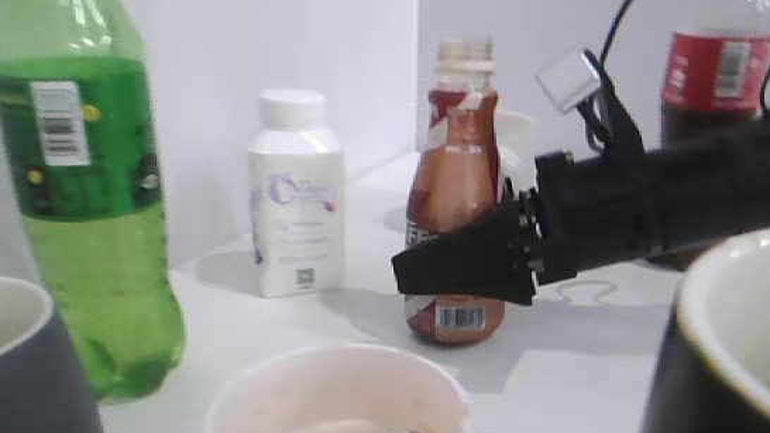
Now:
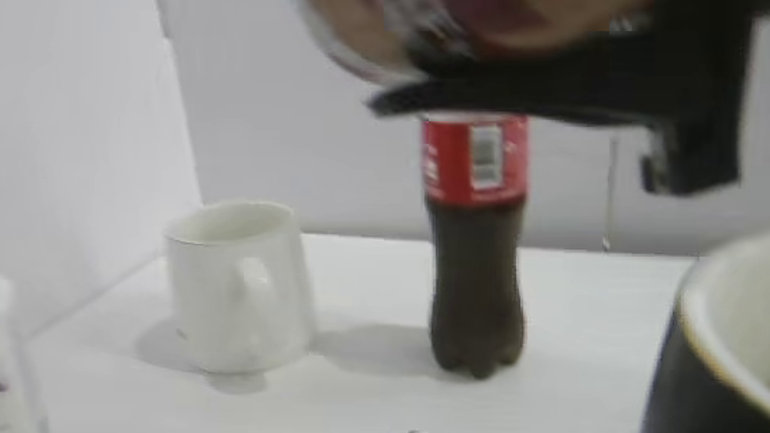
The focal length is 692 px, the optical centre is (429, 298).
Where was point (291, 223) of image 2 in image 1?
[531, 129]
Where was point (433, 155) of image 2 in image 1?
[683, 66]
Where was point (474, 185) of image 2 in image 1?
[716, 93]
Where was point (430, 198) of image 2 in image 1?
[670, 105]
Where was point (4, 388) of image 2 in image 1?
[332, 209]
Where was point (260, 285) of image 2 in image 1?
[510, 168]
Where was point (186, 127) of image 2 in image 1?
[415, 57]
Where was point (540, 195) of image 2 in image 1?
hidden
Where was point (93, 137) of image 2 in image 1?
[357, 50]
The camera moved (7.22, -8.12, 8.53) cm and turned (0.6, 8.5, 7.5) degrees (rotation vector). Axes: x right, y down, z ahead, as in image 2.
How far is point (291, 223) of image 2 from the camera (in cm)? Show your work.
In image 1: (531, 129)
Lens distortion: small
Without the rotation = (531, 129) rotated by (-0.6, -8.5, -7.5) degrees = (406, 133)
Disparity in x = 406 - 291 = 115 px
Pixels from centre = 406 - 429 = -23 px
Depth = (focal length * move right - pixels from centre * move ahead) / disparity = (692 * 7.22 - (-23) * 8.53) / 115 = (4996.24 - (-196.19)) / 115 = 5192.43 / 115 = 45.2 cm
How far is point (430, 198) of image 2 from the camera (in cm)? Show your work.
In image 1: (670, 105)
Lens distortion: small
Without the rotation = (670, 105) rotated by (-0.6, -8.5, -7.5) degrees = (534, 98)
Disparity in x = 534 - 430 = 104 px
Pixels from centre = 534 - 429 = 105 px
Depth = (focal length * move right - pixels from centre * move ahead) / disparity = (692 * 7.22 - 105 * 8.53) / 104 = (4996.24 - 895.65) / 104 = 4100.59 / 104 = 39.4 cm
